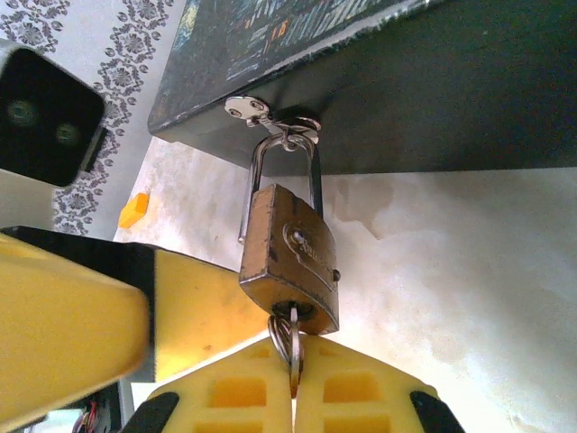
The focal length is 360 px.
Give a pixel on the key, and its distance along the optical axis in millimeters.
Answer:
[290, 356], 75 millimeters

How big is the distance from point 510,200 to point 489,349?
0.166ft

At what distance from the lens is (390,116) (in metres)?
0.110

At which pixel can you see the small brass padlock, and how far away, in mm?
[288,257], 79 mm

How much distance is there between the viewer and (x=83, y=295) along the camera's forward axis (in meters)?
0.074

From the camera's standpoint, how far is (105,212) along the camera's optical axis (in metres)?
0.672

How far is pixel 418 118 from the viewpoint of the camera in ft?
0.348

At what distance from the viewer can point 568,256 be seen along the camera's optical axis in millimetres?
105

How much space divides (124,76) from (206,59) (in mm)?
546

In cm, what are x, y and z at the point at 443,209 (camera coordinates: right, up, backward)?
(6.2, 0.4, -14.1)

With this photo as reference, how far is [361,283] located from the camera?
0.539ft

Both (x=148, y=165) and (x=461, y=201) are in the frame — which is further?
(x=148, y=165)

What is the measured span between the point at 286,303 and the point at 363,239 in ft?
0.317

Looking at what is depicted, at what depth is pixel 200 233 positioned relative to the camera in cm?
32.8

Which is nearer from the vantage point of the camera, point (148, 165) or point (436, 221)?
point (436, 221)

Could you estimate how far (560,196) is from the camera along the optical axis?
0.110 meters

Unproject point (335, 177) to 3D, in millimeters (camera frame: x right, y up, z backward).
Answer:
(26, 24, -198)

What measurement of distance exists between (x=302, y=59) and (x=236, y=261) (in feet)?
0.619

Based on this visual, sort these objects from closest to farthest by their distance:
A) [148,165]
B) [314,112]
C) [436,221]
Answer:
1. [314,112]
2. [436,221]
3. [148,165]
